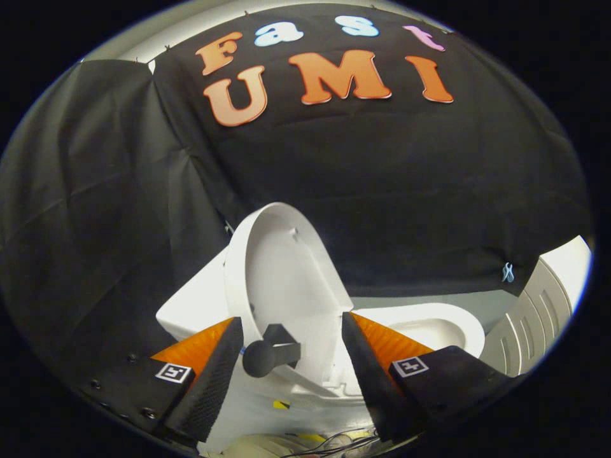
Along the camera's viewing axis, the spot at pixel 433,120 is 696 mm out.
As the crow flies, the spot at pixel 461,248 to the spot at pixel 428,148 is 646 mm.
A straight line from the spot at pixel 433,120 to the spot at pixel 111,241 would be 1564 mm long.
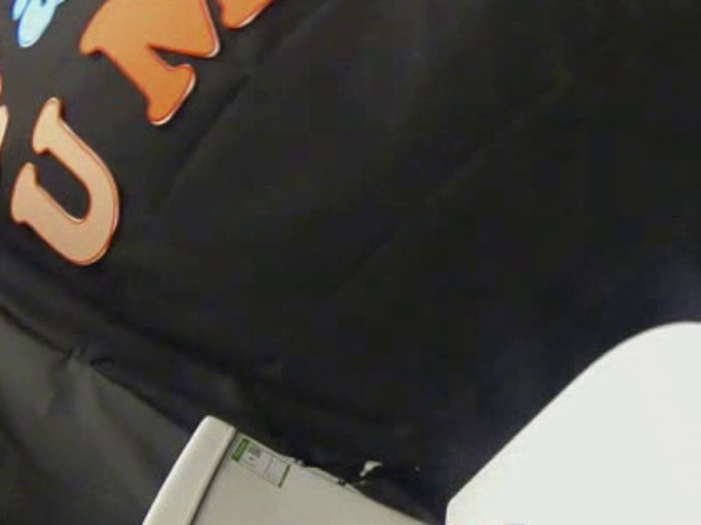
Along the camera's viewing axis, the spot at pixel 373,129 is 959 mm out.
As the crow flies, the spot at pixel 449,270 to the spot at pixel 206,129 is 560 mm.
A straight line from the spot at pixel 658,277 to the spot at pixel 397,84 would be 623 mm long.
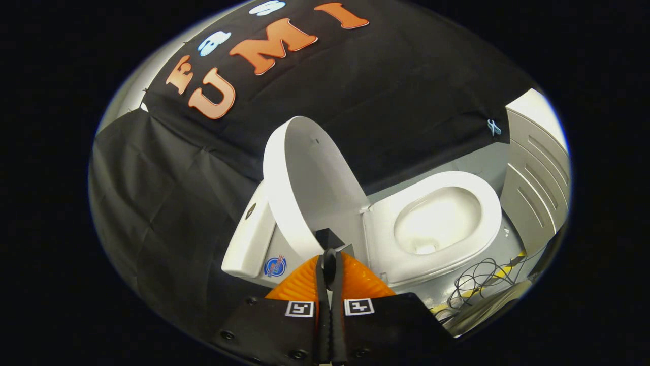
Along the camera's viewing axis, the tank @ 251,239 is 289 mm out.
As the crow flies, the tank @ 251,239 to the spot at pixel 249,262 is 54 mm.
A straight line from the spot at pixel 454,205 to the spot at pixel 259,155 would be 1126 mm long.
